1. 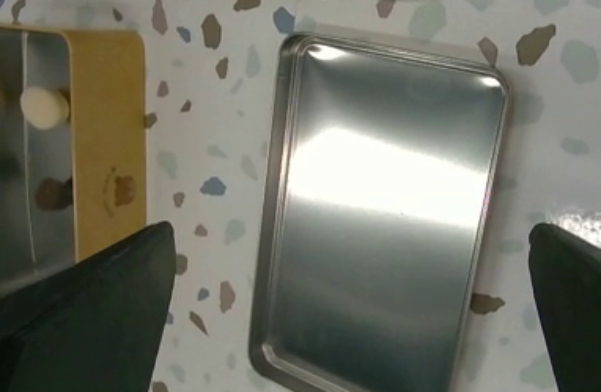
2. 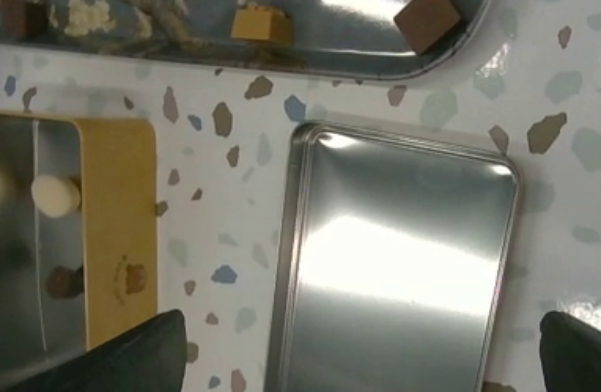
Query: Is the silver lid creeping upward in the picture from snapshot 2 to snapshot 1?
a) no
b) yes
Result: b
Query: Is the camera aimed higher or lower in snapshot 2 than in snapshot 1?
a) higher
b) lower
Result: a
